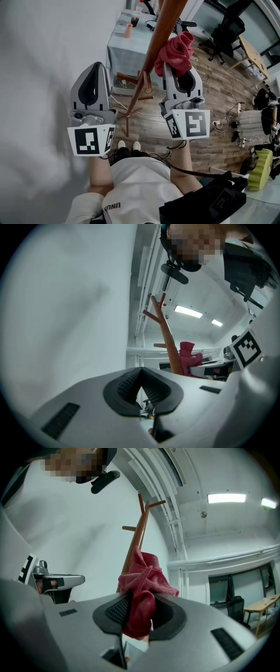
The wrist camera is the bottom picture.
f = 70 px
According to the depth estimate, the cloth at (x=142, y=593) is 82mm from the camera.
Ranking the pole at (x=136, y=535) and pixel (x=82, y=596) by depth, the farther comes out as pixel (x=82, y=596).
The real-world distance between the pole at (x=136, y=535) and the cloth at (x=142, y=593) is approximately 151mm.
